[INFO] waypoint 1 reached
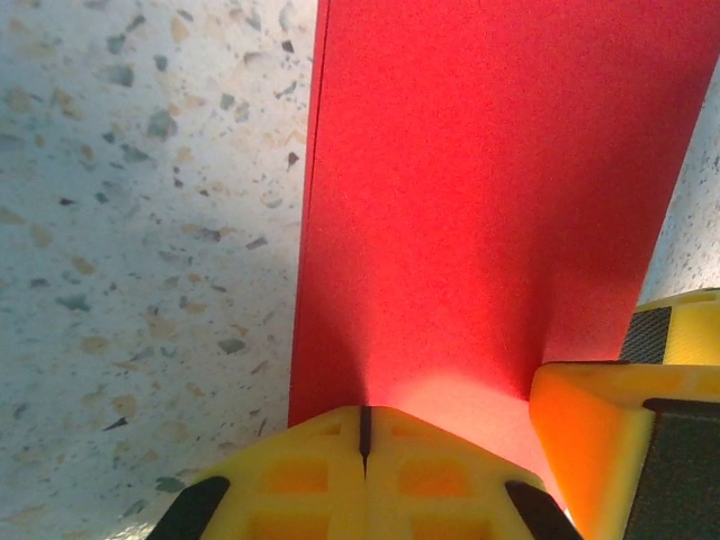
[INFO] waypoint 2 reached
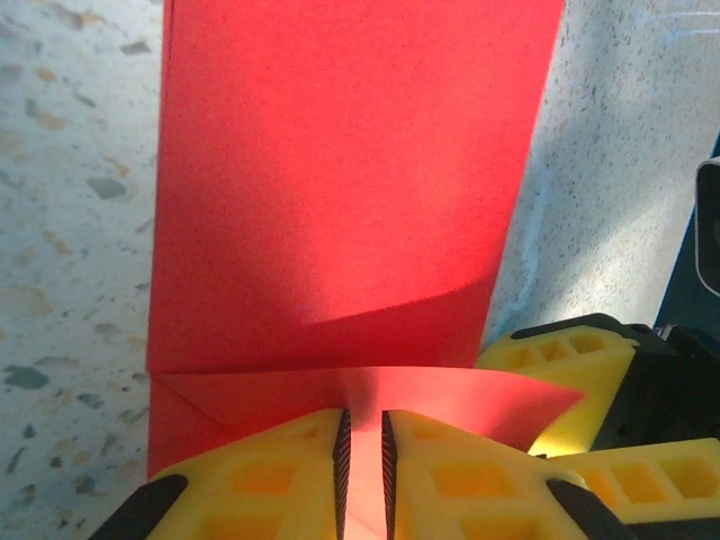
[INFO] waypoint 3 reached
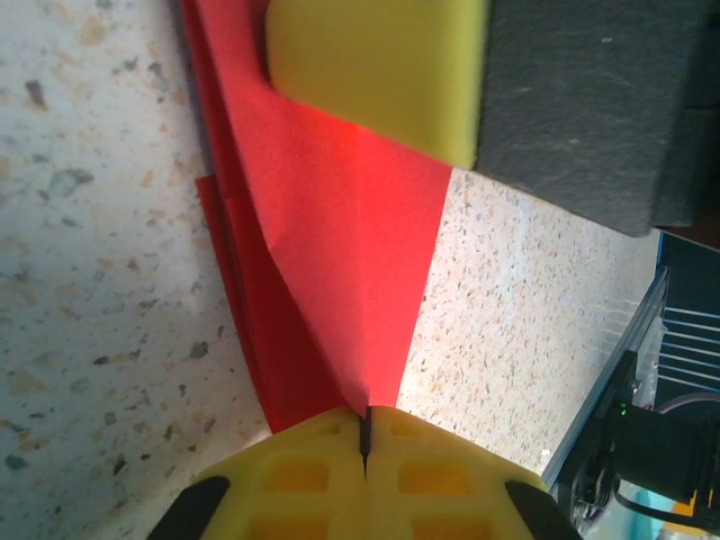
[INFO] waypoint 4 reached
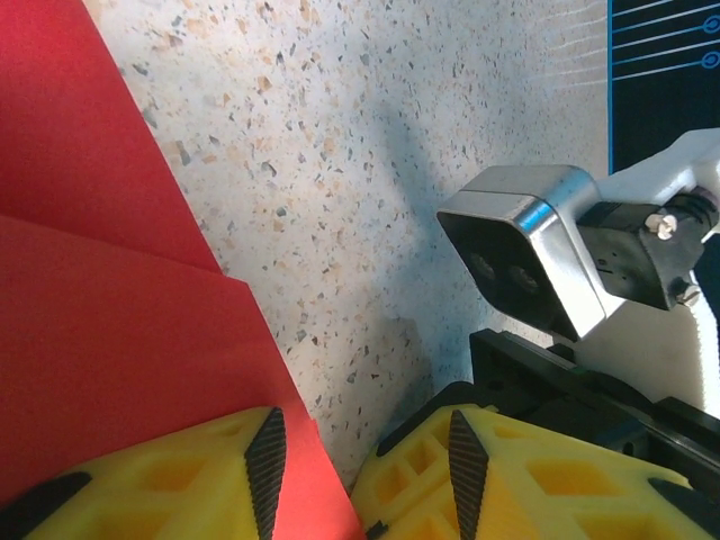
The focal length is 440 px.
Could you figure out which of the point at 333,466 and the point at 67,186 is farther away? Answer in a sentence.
In this photo, of the point at 333,466 and the point at 67,186, the more distant one is the point at 333,466.
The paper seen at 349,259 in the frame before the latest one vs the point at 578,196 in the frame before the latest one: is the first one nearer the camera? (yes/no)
No
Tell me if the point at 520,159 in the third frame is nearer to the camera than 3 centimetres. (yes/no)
No
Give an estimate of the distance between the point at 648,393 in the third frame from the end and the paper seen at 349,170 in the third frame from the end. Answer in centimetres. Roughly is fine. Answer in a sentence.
The real-world distance between the point at 648,393 in the third frame from the end and the paper seen at 349,170 in the third frame from the end is approximately 13 centimetres.
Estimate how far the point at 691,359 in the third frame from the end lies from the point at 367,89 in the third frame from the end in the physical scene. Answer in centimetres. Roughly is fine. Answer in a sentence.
The direct distance between the point at 367,89 in the third frame from the end and the point at 691,359 in the third frame from the end works out to 14 centimetres.
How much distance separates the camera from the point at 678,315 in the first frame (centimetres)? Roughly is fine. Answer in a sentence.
Judging by eye, the point at 678,315 in the first frame is 13 centimetres from the camera.
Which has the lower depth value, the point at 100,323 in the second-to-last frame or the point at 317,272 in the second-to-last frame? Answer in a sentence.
Comparing the point at 100,323 in the second-to-last frame and the point at 317,272 in the second-to-last frame, the smaller distance from the camera belongs to the point at 100,323 in the second-to-last frame.
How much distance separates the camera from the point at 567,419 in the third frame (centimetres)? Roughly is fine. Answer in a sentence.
The depth of the point at 567,419 in the third frame is 30 centimetres.
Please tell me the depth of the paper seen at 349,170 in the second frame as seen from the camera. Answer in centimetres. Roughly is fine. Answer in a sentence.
The depth of the paper seen at 349,170 in the second frame is 8 centimetres.
